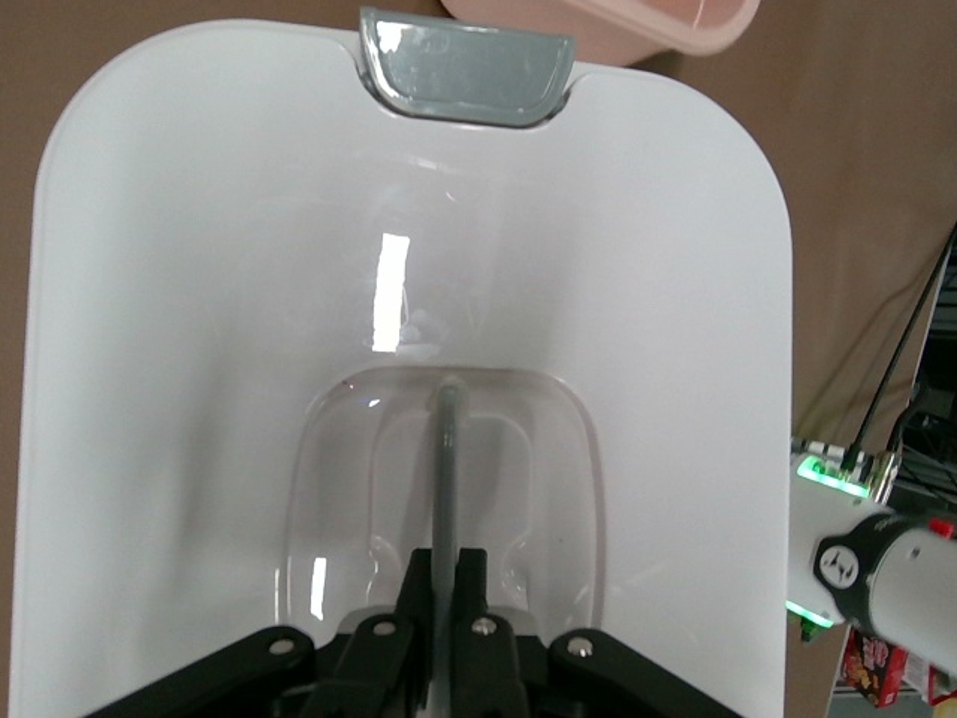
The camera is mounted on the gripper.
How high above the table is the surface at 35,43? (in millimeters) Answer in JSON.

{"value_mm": 0}

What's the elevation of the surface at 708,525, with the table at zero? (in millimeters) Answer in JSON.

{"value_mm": 309}

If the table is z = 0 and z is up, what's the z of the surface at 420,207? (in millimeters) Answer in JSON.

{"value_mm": 269}

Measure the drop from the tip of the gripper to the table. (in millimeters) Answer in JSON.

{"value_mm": 303}

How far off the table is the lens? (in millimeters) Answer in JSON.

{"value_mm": 448}

